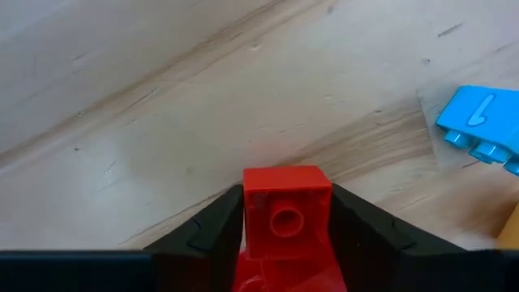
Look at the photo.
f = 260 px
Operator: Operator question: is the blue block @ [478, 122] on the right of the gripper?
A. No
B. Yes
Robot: B.
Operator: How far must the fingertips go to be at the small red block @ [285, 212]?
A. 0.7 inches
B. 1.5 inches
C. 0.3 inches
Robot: A.
